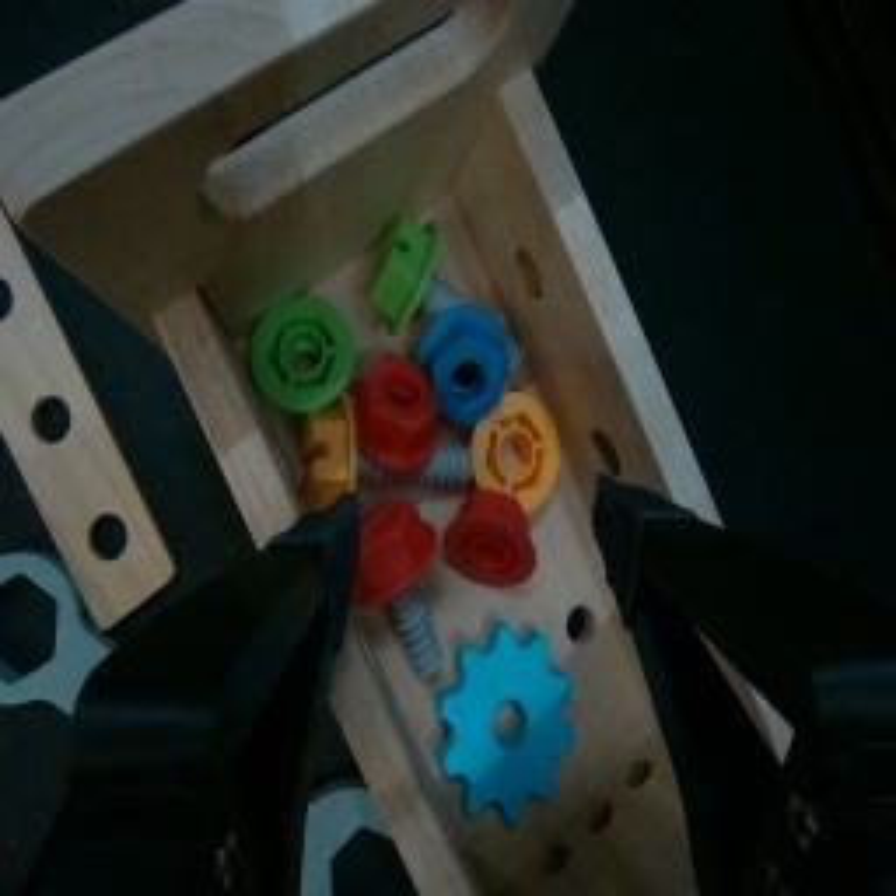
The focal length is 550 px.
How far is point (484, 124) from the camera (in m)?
0.162
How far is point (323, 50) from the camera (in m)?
0.090
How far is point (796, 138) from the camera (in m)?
0.243
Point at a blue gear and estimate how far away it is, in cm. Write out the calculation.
Pixel: (505, 771)
Opposite edges: (446, 724), (565, 724)
Size in the image = 565 - 446 = 119 px
Actual size ≈ 4.3 cm
Distance = focal length · actual size / size in the image = 550 · 4.3 / 119 = 19.9 cm
